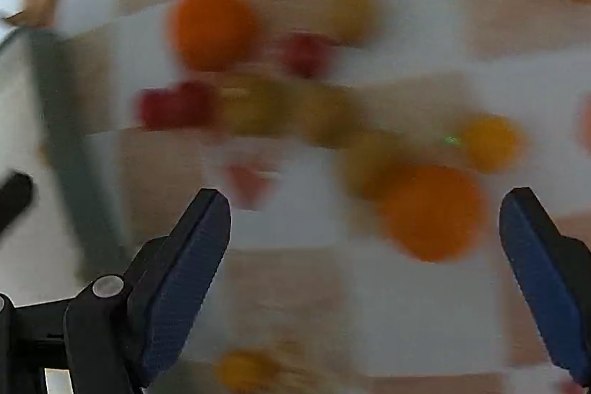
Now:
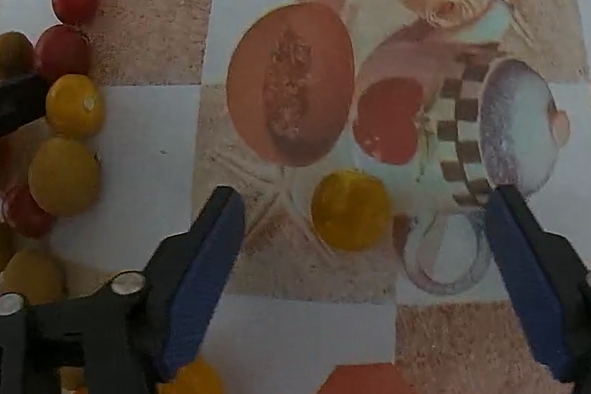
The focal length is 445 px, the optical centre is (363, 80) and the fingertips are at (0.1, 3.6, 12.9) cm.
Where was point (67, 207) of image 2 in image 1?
[356, 28]
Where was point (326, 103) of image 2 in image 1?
out of view
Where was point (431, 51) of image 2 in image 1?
out of view
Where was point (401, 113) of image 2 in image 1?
out of view
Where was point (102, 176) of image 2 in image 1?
[370, 6]
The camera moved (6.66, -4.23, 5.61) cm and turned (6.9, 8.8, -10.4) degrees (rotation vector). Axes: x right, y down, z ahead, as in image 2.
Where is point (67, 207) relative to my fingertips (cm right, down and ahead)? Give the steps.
Match in image 1: (356, 28)
Lens distortion: too large to triangulate
Depth by eye ≈ 11.6 cm
Right of the camera ≈ -9.5 cm
Down from the camera ≈ 4.1 cm
From the fingertips = (right, down, depth) − fingertips = (-9.5, 4.1, 11.6) − (0.1, 3.6, 12.9) = (-9.6, 0.5, -1.3) cm
Between the fingers? no
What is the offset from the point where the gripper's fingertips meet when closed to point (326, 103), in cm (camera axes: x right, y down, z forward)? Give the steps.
Match in image 1: out of view, so can't triangulate
Depth by eye ≈ 13.5 cm
Right of the camera = (x − centre x) × depth ÷ focal length = (326 − 363) × 13.5 ÷ 445 = -1.1 cm
Down from the camera = (y − centre y) × depth ÷ focal length = (103 − 80) × 13.5 ÷ 445 = 0.7 cm
From the fingertips = (right, down, depth) − fingertips = (-1.1, 0.7, 13.5) − (0.1, 3.6, 12.9) = (-1.2, -2.9, 0.6) cm
Between the fingers? no
